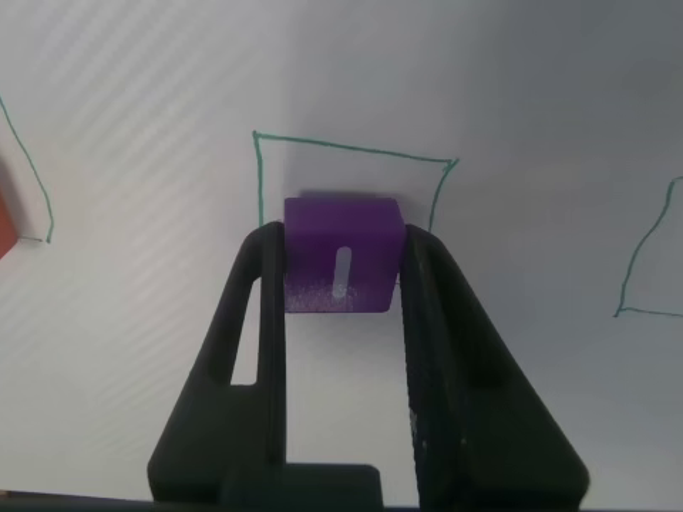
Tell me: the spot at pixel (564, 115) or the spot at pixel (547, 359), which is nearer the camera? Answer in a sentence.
From the camera's viewpoint, the closer of the spot at pixel (564, 115) and the spot at pixel (547, 359) is the spot at pixel (564, 115).
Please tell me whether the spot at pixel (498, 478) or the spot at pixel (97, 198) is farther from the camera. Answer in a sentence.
Of the spot at pixel (498, 478) and the spot at pixel (97, 198), the one sitting further away is the spot at pixel (97, 198).
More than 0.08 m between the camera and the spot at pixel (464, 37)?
yes
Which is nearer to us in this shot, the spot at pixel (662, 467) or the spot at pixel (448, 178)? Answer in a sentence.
Of the spot at pixel (448, 178) and the spot at pixel (662, 467), the one nearer the lens is the spot at pixel (448, 178).
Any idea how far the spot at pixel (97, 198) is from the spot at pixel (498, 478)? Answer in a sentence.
The distance from the spot at pixel (97, 198) to the spot at pixel (498, 478) is 0.121 m.
